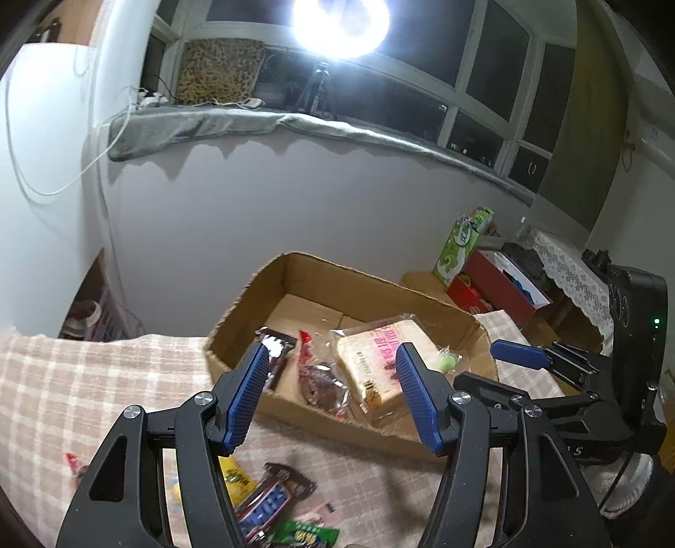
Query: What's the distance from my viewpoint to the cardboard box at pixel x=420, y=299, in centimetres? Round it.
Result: approx. 29 cm
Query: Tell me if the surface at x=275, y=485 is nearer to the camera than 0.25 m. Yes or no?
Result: yes
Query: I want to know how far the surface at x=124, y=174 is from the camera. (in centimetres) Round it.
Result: approx. 41 cm
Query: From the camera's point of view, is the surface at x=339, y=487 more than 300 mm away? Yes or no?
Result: no
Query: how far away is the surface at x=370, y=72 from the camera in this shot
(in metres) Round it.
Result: approx. 1.02 m
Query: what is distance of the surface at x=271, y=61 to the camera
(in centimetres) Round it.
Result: approx. 82 cm
